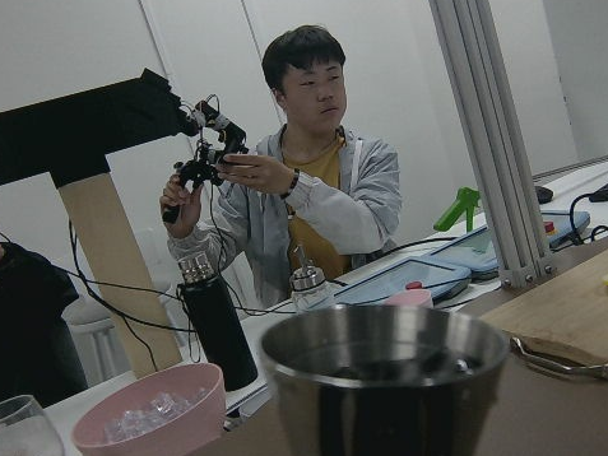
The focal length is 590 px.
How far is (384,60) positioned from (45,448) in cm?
257.9

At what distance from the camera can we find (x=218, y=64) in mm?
2526

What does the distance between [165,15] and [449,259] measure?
1779 mm

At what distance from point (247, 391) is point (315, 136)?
2.629ft

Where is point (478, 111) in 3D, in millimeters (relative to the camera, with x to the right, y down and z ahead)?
(200, -134, 672)

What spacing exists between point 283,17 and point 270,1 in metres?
0.08

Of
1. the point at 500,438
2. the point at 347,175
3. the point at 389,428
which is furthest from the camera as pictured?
the point at 347,175

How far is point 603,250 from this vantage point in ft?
2.43

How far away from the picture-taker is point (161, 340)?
114.0 centimetres

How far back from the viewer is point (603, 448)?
1.303ft

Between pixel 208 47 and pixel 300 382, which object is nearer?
pixel 300 382

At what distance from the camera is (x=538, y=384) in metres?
0.50

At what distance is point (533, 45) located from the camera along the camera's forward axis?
244.5 cm

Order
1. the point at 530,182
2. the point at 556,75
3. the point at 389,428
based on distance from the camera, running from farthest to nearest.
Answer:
1. the point at 556,75
2. the point at 530,182
3. the point at 389,428

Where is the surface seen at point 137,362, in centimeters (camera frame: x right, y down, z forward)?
(-31.4, 25.4, 113.3)

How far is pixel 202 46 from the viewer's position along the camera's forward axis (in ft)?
8.19

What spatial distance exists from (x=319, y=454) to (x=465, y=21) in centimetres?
58.1

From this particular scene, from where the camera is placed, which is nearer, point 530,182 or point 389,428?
point 389,428

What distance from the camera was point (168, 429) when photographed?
2.220 ft

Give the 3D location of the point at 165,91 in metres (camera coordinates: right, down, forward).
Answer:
(-0.265, -0.262, 1.146)

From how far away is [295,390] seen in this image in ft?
0.64

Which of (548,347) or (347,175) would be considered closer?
(548,347)

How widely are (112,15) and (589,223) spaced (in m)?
1.96
